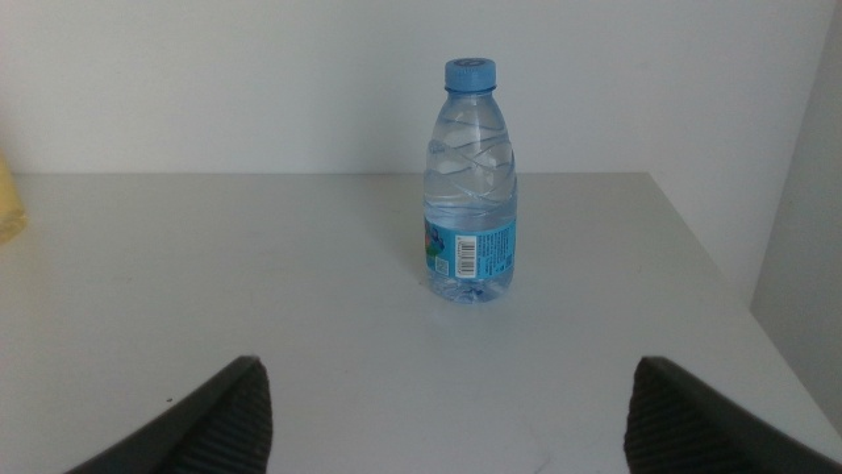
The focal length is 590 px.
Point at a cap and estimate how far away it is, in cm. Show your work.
Pixel: (469, 71)
Edge pixels: (445, 75), (495, 75)
Apparent size = 495 - 445 = 50 px
Real size ≈ 3.0 cm
Distance from the camera = focal length × real size / apparent size = 590 × 3.0 / 50 = 35.4 cm
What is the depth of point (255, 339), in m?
0.393
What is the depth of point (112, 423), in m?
0.329
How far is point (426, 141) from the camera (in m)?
0.614
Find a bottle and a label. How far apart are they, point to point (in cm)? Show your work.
Bottle: at (469, 175), depth ≈ 36.6 cm
Label: at (469, 256), depth ≈ 38.7 cm
Gap across the image ≈ 5.0 cm
Depth gap = 38.7 - 36.6 = 2.1 cm
Distance = √(gap across the image² + depth gap²) = √(5.0² + 2.1²) = 5.4 cm
